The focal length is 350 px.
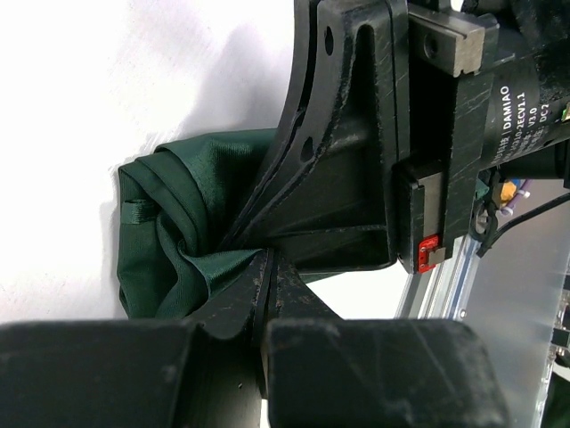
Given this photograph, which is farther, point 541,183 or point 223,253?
point 541,183

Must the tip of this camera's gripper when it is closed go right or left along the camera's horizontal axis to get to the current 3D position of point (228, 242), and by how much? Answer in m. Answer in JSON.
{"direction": "left", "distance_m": 0.020}

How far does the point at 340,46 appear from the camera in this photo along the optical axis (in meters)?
0.089

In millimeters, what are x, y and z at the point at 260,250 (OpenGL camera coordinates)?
(-11, -13, -144)

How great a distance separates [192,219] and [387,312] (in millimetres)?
196

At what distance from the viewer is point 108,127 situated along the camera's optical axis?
0.136m

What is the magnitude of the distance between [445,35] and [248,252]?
0.101m

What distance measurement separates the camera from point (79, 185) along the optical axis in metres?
0.132

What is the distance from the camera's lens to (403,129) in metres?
0.108

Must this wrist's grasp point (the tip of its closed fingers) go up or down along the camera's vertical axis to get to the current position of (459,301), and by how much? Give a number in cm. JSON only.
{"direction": "down", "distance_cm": 7.1}

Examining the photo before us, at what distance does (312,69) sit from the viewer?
113mm

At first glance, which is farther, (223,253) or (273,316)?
(223,253)

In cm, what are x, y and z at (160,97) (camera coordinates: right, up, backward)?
(-5.4, 5.2, -14.9)

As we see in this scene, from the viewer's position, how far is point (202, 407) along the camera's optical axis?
0.142 ft

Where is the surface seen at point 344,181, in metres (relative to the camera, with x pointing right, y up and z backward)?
(0.022, 0.014, -0.134)

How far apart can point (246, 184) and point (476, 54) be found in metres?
0.109

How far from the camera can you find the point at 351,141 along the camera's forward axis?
0.113 meters

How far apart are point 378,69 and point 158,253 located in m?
0.109

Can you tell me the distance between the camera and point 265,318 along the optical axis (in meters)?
0.081

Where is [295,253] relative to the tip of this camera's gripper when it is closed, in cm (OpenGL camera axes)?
(0.9, 0.1, -0.5)

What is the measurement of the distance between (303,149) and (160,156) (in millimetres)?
63

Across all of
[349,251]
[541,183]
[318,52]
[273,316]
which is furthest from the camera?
[541,183]

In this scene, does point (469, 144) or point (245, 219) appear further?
point (245, 219)

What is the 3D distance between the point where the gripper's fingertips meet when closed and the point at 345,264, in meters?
0.032

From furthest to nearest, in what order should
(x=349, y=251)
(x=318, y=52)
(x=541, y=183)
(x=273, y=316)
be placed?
(x=541, y=183), (x=349, y=251), (x=318, y=52), (x=273, y=316)

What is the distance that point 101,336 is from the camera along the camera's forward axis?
3.3 cm

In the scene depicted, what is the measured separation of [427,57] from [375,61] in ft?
0.043
